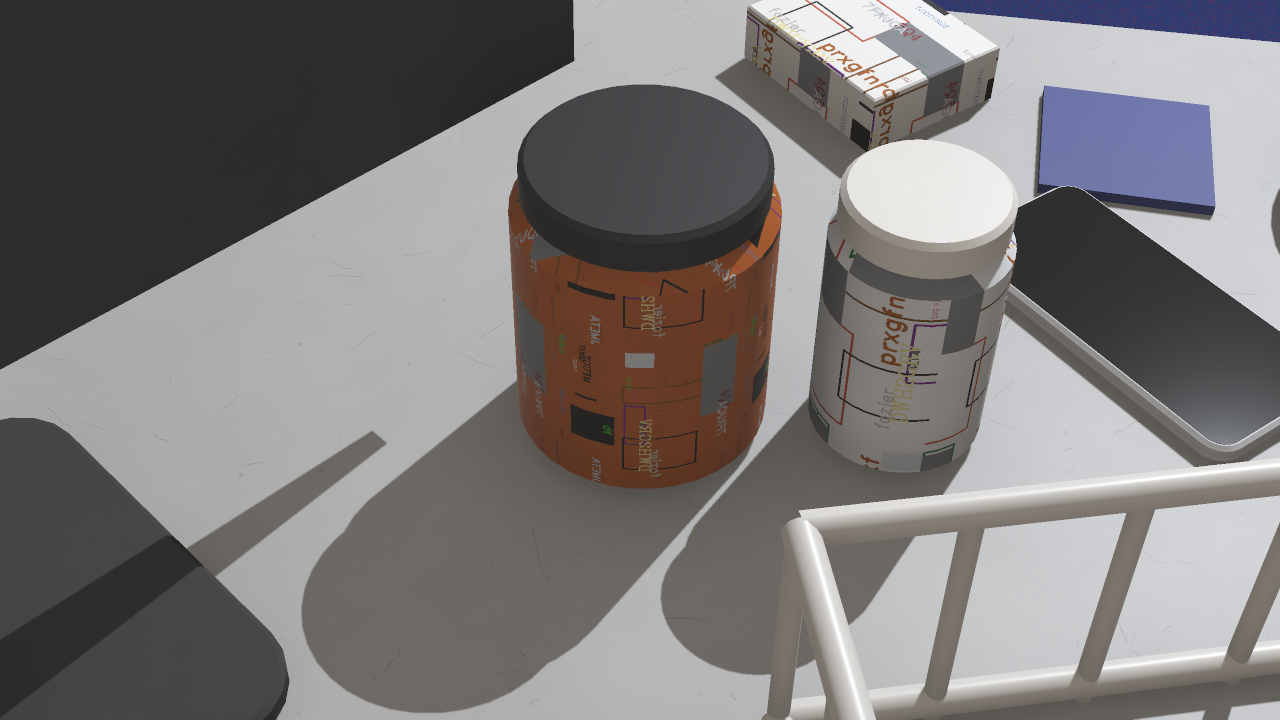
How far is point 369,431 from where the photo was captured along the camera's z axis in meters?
0.62

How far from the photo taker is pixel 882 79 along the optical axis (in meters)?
0.73

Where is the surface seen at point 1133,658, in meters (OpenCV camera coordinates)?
(0.153, 0.092, 0.536)

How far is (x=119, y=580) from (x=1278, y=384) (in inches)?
16.13

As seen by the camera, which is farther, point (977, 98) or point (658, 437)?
point (977, 98)

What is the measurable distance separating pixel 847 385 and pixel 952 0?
1.92 meters

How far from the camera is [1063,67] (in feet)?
2.57

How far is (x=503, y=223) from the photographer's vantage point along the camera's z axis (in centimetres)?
70.1

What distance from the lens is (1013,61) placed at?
2.584 ft

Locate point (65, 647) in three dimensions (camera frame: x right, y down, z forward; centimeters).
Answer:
(-17.8, 8.9, 53.6)

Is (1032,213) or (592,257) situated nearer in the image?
(592,257)

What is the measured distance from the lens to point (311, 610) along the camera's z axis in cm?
56.0

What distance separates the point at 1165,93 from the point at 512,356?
1.082 feet

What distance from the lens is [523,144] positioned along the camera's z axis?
1.813ft

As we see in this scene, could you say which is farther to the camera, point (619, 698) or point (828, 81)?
point (828, 81)

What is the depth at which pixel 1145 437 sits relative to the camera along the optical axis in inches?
24.39

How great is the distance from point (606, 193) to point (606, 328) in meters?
0.04
